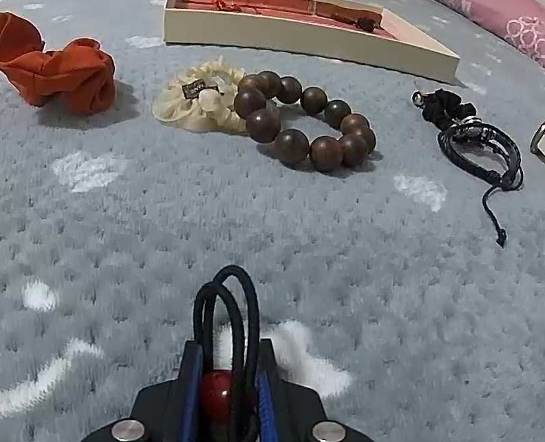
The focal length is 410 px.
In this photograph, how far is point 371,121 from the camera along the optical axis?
0.985 ft

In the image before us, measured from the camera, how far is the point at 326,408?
4.65 inches

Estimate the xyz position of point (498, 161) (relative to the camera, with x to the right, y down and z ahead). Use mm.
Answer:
(189, -52, 305)

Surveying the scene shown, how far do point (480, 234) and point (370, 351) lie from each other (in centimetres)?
11.4

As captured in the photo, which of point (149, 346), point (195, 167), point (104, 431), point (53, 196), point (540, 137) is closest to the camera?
point (104, 431)

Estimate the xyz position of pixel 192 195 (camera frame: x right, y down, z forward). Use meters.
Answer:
(-0.038, -0.013, 0.194)

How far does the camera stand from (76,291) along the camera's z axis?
133mm

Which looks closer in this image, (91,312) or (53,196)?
(91,312)

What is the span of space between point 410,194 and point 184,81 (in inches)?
6.40

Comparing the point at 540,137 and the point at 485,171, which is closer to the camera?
the point at 485,171

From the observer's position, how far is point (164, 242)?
0.164 meters

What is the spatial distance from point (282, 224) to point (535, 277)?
0.456ft

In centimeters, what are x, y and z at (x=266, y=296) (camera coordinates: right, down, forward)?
(-0.2, 2.7, 14.9)

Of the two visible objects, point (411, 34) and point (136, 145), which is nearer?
point (136, 145)

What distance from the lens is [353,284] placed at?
6.41 inches

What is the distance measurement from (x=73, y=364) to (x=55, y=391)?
0.036 feet

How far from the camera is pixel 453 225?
8.27 inches

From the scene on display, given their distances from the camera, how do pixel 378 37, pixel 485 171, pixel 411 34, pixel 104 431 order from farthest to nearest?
pixel 411 34 > pixel 378 37 > pixel 485 171 > pixel 104 431

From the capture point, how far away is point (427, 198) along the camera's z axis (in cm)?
22.9

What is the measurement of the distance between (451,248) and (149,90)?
0.226 meters

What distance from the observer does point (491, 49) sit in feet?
2.452

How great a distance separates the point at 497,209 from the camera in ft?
0.776

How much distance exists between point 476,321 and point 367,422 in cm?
7.3
